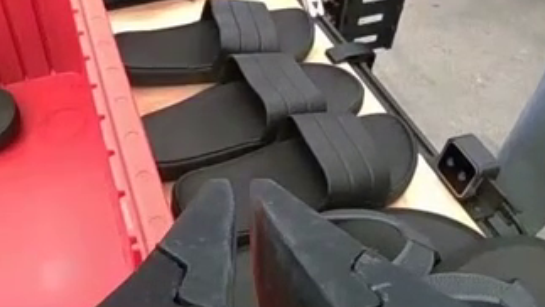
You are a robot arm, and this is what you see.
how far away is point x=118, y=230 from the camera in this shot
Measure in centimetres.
roughly 51.0 centimetres
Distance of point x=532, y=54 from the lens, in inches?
roughly 88.2 inches
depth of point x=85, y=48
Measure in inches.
roughly 15.1 inches
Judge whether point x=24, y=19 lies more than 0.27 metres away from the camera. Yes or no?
yes
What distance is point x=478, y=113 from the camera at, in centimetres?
roughly 198.5 centimetres
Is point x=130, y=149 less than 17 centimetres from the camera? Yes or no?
no
